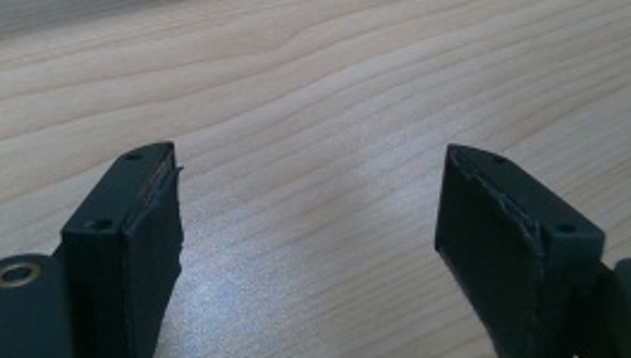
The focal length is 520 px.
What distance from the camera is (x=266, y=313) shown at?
0.433ft

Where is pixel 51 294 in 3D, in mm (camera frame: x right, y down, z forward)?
(-35, 15, 66)

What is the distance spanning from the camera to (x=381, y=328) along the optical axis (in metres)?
0.138

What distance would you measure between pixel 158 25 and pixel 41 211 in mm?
78

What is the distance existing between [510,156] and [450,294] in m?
0.061

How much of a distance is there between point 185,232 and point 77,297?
0.063 m

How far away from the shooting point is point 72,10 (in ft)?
0.553

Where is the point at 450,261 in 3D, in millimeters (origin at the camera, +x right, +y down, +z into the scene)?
(27, 17, 108)

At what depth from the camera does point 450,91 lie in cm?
19.5

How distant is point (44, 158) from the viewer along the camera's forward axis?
0.138 m

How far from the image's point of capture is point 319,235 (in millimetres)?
148

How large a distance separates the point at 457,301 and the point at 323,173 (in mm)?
54

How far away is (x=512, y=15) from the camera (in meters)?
0.231

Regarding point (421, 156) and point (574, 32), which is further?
point (574, 32)

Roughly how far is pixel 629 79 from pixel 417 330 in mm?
158

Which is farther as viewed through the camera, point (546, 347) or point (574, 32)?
point (574, 32)

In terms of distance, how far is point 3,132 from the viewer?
138mm

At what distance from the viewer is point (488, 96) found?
0.198 metres

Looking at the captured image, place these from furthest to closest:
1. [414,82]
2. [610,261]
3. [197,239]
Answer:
[414,82] → [610,261] → [197,239]

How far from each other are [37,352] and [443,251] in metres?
0.082

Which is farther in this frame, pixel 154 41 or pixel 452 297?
pixel 154 41

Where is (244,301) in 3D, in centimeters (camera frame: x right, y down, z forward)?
(-1.8, 3.2, 13.2)

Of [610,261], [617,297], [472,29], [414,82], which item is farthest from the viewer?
[472,29]
